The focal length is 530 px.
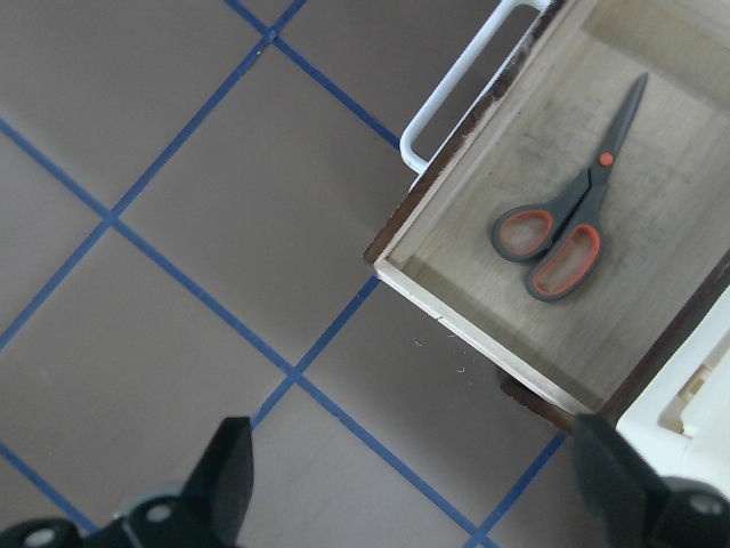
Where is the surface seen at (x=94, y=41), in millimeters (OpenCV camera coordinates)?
(-281, -235, 535)

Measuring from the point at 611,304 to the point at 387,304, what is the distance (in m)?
0.206

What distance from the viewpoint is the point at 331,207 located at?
1.722 ft

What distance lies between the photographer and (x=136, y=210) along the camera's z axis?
0.522m

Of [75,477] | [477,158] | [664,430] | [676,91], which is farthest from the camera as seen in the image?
[75,477]

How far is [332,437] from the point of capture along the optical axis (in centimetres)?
51.0

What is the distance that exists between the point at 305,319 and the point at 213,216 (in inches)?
5.36

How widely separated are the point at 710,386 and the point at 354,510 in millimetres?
337

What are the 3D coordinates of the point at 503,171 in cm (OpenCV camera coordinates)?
(10.5, -7.9, 41.7)

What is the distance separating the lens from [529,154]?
0.416 meters

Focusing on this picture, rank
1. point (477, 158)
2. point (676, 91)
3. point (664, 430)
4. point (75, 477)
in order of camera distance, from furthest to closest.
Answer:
point (75, 477) → point (676, 91) → point (477, 158) → point (664, 430)

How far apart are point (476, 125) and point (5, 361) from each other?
49.1 cm

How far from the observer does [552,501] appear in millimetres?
509

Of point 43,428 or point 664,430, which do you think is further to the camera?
point 43,428

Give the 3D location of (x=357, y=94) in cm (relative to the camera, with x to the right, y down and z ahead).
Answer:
(-1.3, -18.0, 53.3)

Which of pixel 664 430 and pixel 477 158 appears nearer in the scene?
pixel 664 430

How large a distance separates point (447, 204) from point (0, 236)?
1.453 feet

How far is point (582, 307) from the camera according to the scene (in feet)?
1.294

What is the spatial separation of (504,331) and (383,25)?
33.9 centimetres

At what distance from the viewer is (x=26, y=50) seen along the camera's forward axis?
0.535m

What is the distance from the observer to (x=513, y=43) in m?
0.538

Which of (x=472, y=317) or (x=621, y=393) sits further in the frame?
(x=472, y=317)

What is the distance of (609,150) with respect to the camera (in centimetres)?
40.6
